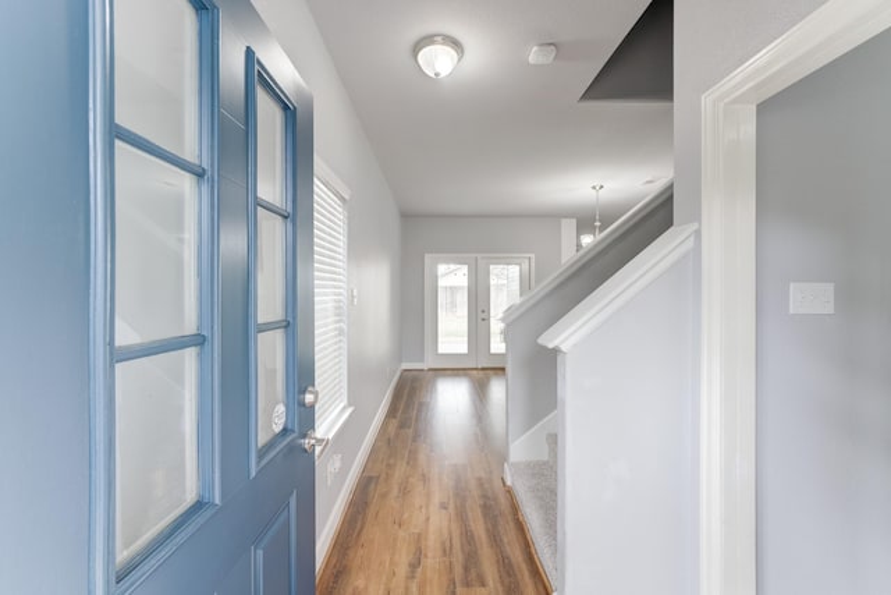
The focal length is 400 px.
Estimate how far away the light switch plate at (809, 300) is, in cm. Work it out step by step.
Endpoints: (789, 298), (834, 298)
True size ≈ 15.4 cm
Size in the image = 834 - 789 = 45 px
Depth = focal length · true size / size in the image = 400 · 15.4 / 45 = 136.9 cm
